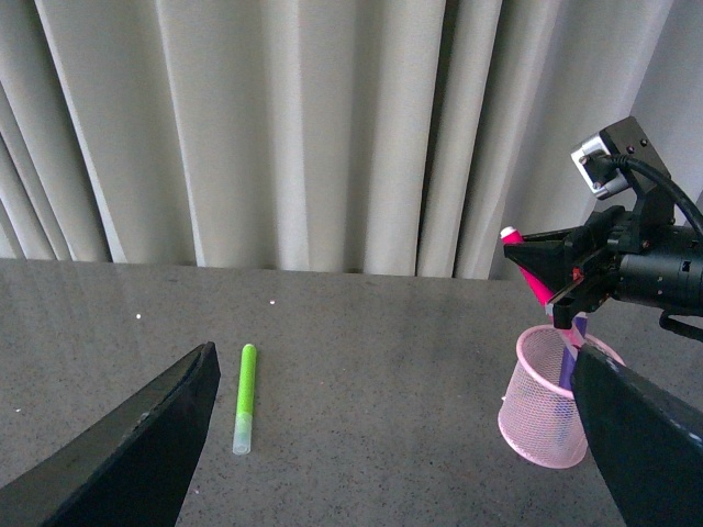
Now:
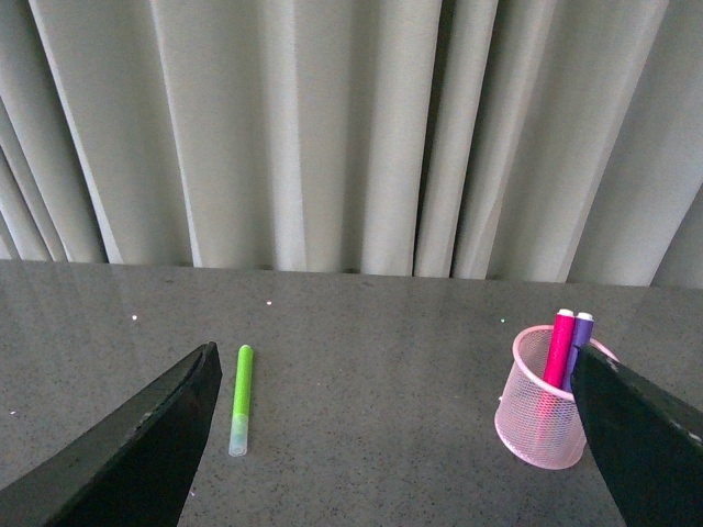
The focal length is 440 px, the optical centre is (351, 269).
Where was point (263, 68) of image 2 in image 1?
[267, 68]
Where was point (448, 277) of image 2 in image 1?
[451, 277]
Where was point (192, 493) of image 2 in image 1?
[197, 491]
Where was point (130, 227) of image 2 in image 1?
[134, 227]
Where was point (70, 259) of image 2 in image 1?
[75, 258]
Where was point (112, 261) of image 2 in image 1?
[116, 260]
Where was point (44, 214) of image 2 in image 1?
[49, 213]
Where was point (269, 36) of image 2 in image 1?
[274, 37]
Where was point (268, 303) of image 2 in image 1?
[271, 302]
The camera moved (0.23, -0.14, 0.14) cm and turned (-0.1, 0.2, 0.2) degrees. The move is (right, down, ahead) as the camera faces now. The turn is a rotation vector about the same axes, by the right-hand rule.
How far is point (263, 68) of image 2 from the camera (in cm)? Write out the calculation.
Match in image 1: (267, 68)
Lens distortion: small
Without the rotation = (267, 68) rotated by (0.1, -0.2, -0.2) degrees = (265, 67)
Shift in x = 265 - 263 = 2 px, too small to triangulate
Depth ≈ 53.7 cm
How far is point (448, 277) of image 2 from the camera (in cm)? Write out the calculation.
Match in image 1: (451, 277)
Lens distortion: small
Without the rotation = (451, 277) rotated by (0.1, -0.2, -0.2) degrees = (449, 276)
Shift in x = 449 - 448 = 1 px, too small to triangulate
Depth ≈ 67.8 cm
